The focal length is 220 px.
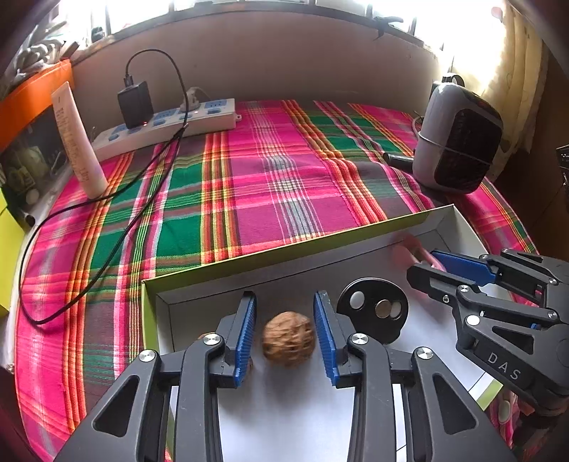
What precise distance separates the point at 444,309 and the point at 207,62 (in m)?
0.512

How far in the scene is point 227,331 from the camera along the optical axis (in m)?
0.085

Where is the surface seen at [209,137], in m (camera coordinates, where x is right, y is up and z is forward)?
(-0.099, 0.137, 0.254)

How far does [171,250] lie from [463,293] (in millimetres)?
194

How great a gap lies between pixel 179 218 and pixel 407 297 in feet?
0.627

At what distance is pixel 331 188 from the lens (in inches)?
7.97

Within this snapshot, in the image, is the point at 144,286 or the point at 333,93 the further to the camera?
the point at 333,93

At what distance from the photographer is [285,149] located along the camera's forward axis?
241 mm

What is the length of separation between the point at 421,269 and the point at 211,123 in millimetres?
291

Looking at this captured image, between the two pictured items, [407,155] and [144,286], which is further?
[407,155]

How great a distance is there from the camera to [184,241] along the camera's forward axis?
157mm

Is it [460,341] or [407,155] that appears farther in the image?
[407,155]

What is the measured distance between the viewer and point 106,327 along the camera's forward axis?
0.112 meters

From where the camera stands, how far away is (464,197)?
221 mm

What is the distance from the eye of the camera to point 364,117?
336 millimetres

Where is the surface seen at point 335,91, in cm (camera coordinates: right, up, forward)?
(11.4, 33.7, 39.8)

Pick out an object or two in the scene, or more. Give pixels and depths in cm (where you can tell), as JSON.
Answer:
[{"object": "brown walnut", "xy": [289, 342], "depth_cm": 10.0}, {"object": "grey-and-black fan heater", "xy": [457, 142], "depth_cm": 15.6}, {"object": "cream tube", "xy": [79, 142]}]

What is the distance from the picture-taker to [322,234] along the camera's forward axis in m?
0.168
